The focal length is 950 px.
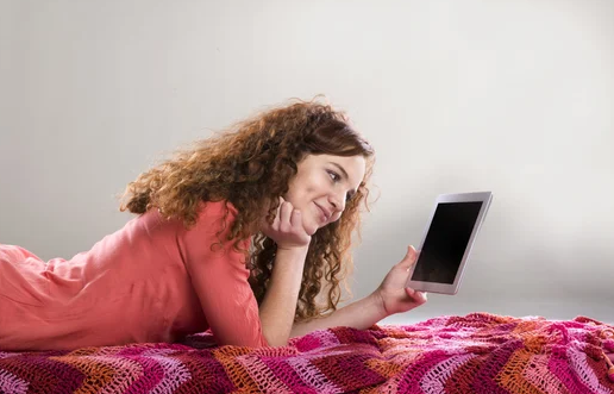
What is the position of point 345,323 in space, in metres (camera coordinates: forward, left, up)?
(2.49, -0.10, -0.33)

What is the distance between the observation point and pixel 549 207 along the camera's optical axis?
4405mm

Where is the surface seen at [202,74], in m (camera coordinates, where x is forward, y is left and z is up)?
(4.30, 0.47, 0.56)

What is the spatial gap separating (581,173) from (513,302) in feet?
2.66

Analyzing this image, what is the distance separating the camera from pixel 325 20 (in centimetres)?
441

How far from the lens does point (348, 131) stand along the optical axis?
236cm

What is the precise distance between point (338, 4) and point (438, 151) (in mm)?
830

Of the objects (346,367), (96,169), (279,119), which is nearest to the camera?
(346,367)

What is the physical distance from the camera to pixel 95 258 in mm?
2228

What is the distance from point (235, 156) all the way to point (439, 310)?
179cm

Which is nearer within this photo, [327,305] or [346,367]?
[346,367]

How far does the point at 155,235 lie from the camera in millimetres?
2207

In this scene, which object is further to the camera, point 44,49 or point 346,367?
point 44,49

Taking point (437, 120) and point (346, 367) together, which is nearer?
point (346, 367)

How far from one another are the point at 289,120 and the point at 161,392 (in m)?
0.80

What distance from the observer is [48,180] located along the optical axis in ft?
13.7

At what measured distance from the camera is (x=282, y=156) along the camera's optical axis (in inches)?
91.1

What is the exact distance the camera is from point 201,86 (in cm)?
429

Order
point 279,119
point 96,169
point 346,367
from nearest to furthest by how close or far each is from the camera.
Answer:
point 346,367
point 279,119
point 96,169

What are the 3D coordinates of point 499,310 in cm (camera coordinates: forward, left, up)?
(390, -79, -46)

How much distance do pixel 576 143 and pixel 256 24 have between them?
63.0 inches

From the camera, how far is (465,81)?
4438mm

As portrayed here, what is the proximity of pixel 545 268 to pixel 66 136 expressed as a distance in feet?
7.32
